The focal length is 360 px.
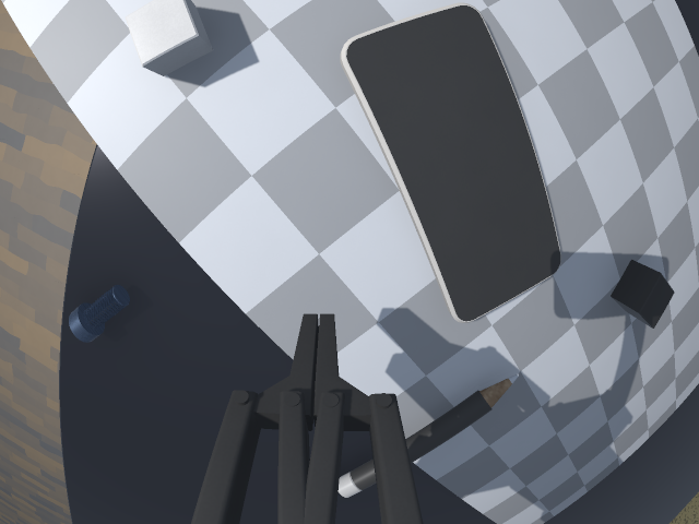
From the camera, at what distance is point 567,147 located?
0.16m

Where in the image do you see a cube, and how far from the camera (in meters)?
(642, 293), 0.174 meters

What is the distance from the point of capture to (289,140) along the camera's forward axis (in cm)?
14.8

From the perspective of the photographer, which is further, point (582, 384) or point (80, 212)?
point (582, 384)

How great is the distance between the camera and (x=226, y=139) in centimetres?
14.5

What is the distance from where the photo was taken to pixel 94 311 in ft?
0.48

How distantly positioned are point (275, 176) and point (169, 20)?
0.265 ft

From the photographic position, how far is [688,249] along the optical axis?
0.20 m

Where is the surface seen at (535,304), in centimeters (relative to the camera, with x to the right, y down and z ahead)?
(10.8, 2.4, 19.1)

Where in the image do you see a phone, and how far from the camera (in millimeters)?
(458, 154), 151 millimeters

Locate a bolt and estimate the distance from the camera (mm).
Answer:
(97, 313), 146 mm

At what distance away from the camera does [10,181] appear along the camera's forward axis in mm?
788

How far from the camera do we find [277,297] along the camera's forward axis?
17.0cm

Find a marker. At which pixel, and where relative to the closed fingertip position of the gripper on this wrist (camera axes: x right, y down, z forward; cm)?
(431, 433), offset (6.0, 7.9, 6.4)

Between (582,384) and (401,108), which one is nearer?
(401,108)

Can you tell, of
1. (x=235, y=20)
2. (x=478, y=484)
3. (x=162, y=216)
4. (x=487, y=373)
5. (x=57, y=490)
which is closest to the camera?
(x=235, y=20)

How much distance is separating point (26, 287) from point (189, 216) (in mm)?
1280

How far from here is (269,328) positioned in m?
0.17

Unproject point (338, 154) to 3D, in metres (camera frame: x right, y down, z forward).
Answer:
(-0.005, -0.047, 0.153)

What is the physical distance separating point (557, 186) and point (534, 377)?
0.404ft

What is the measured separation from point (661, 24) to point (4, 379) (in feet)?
6.50
